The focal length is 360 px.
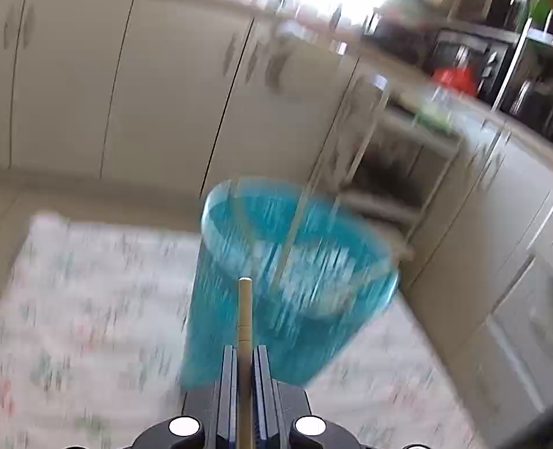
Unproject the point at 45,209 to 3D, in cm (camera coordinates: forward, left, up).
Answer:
(103.3, 78.4, 7.3)

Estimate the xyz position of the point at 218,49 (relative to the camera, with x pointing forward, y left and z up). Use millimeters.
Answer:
(1002, 164, 550)

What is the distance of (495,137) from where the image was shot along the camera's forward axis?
95.3cm

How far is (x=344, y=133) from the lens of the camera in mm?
1157

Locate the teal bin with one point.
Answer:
(286, 295)

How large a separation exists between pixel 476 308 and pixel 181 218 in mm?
1046

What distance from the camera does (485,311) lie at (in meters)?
0.889

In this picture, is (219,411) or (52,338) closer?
(219,411)

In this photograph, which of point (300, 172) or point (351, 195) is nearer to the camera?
point (351, 195)

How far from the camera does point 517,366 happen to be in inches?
28.49

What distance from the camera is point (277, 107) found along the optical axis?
44.95 inches

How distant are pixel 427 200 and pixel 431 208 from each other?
0.099 ft

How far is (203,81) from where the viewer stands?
104.9 centimetres

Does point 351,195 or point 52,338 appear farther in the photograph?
point 351,195

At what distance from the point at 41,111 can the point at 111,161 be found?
320mm

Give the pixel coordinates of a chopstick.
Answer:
(244, 313)

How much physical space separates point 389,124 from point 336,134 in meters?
0.268

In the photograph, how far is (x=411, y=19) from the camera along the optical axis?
1.227m

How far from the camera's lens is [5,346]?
0.221 meters
